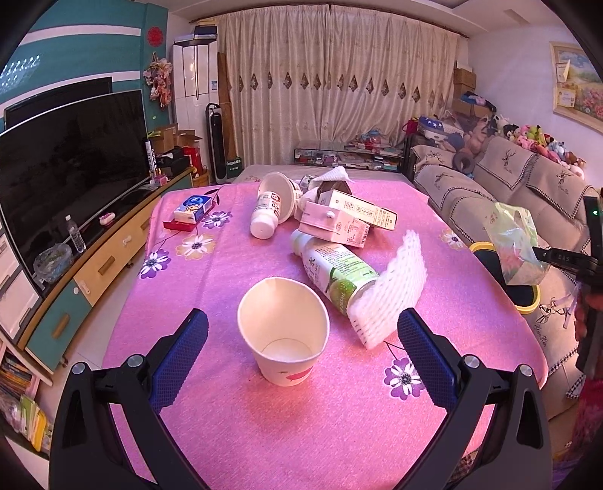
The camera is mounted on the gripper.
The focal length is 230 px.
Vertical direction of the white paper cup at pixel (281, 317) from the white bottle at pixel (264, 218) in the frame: down
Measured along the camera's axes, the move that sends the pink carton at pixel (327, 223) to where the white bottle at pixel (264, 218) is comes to 3.4 inches to the left, 0.7 inches up and 3.9 inches forward.
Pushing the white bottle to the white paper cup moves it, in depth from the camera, closer
